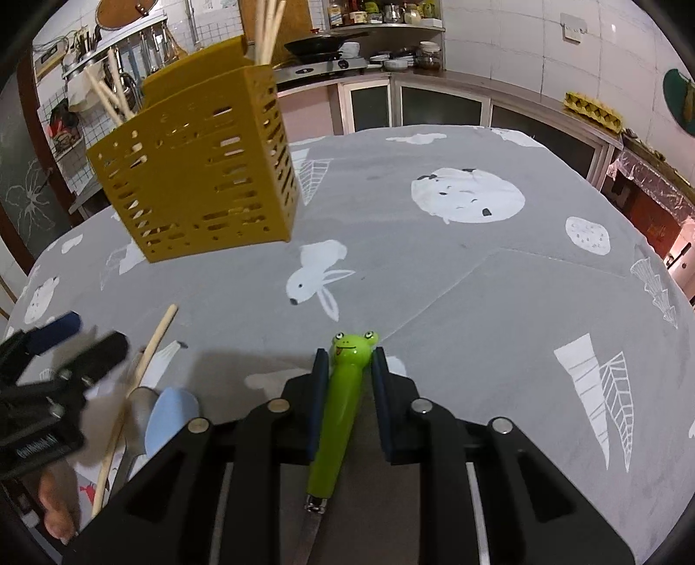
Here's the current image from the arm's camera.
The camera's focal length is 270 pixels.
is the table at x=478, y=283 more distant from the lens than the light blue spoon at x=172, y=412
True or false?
true
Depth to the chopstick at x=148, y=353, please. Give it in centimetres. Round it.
14 centimetres
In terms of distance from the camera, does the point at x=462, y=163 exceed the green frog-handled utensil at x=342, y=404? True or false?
true
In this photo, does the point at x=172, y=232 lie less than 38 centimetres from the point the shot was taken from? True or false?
true
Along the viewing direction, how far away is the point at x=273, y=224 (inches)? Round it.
7 inches
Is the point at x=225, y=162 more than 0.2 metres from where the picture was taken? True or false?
false
